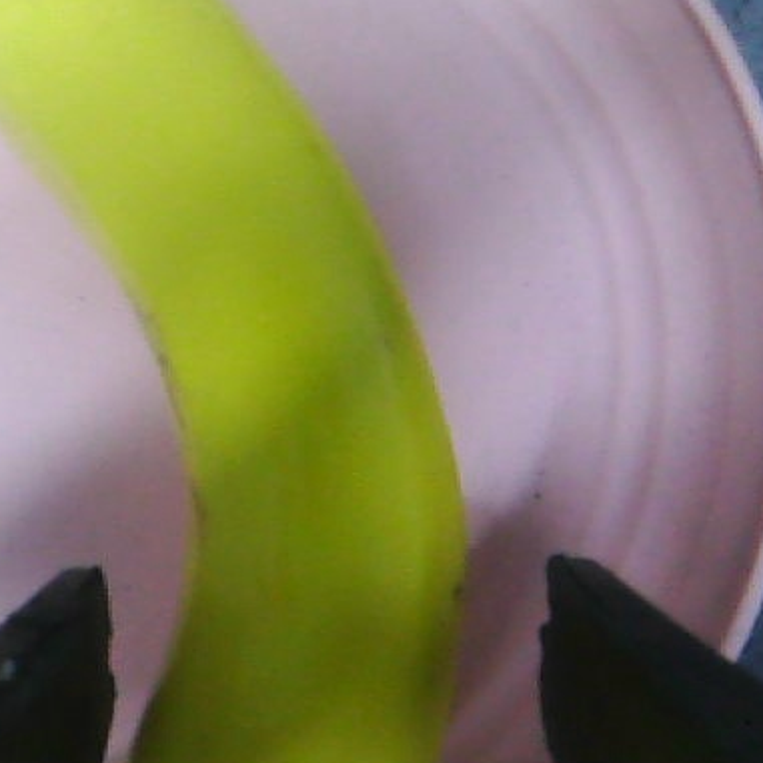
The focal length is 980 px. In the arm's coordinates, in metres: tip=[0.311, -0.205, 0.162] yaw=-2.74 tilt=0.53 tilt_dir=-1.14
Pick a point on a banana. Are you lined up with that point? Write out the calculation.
Banana: pixel (283, 761)
Spot straight below the gripper: (318, 681)
Error right in the image ≈ -0.004 m
Error up in the image ≈ -0.008 m
Image right, in the arm's axes = (cos(yaw), sin(yaw)) = (cos(-2.74), sin(-2.74)) = (-0.920, -0.391)
Image up, in the arm's axes = (-sin(yaw), cos(yaw)) = (0.391, -0.920)
Move = error right × image right + error up × image up = -0.004 × (-0.920, -0.391) + (-0.008) × (0.391, -0.920) = (0.001, 0.009) m
Goal = tip + move = (0.311, -0.205) + (0.001, 0.009) = (0.312, -0.196) m
Distance to move = √(0.001² + 0.009²) = 0.009 m
Lined up (within 0.02 m)? 0.009 < 0.02, so yes
